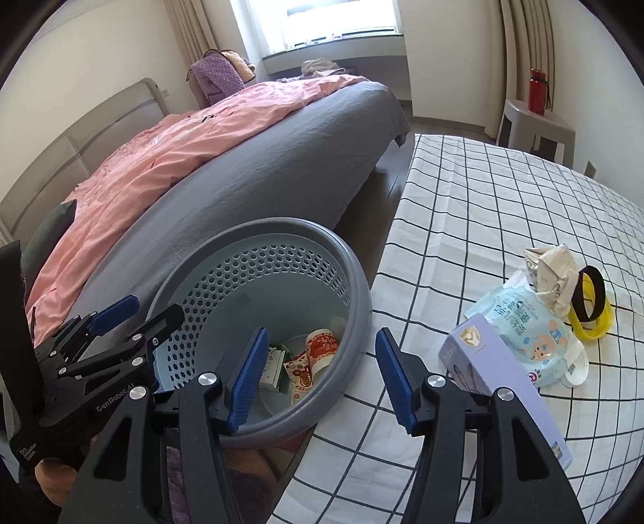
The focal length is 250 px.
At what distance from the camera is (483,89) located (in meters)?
1.080

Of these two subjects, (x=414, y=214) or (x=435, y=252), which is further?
(x=414, y=214)

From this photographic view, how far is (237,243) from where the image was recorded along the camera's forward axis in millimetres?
320

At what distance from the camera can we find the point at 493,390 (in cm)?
11.4

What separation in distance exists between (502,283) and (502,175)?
9.35 inches

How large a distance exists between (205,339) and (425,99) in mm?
1980

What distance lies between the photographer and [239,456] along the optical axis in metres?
0.440

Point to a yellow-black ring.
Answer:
(592,306)

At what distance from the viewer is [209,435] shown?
5.1cm

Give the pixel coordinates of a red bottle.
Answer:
[537, 91]

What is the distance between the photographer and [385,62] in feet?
5.034

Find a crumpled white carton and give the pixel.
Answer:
[552,274]

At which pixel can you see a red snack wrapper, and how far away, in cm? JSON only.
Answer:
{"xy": [300, 373], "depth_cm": 40.8}

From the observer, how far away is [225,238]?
31.1 centimetres

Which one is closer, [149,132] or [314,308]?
[314,308]

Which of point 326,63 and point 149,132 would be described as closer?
point 149,132

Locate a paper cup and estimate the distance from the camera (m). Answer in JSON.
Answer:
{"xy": [322, 347], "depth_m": 0.392}

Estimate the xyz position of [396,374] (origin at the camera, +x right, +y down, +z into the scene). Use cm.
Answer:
(2.8, 3.9, 8.3)

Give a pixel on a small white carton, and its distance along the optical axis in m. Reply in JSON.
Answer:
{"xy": [273, 369], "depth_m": 0.416}

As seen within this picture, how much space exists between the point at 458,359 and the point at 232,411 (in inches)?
5.81

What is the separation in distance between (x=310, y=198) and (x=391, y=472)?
52.3 centimetres

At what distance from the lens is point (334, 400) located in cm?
16.2

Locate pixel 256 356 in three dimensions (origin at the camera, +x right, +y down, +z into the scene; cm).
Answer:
(-2.8, 3.8, 10.0)
